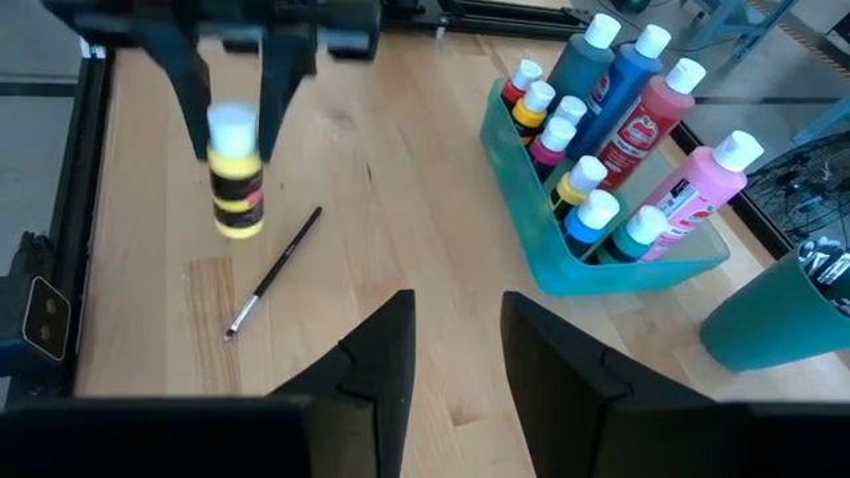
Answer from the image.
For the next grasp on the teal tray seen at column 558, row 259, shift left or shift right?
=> right
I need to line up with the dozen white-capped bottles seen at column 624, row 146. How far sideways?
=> right: 8 inches
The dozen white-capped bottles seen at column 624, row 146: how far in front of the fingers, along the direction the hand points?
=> about 15 inches
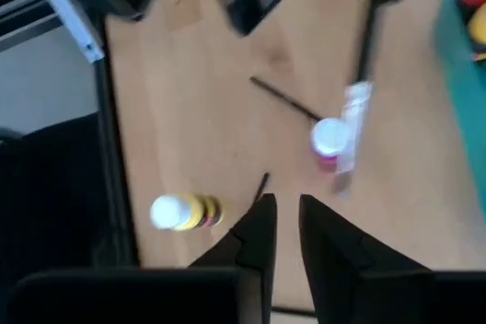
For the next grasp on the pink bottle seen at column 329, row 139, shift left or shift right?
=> right
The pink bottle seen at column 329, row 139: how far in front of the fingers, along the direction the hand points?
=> about 5 inches
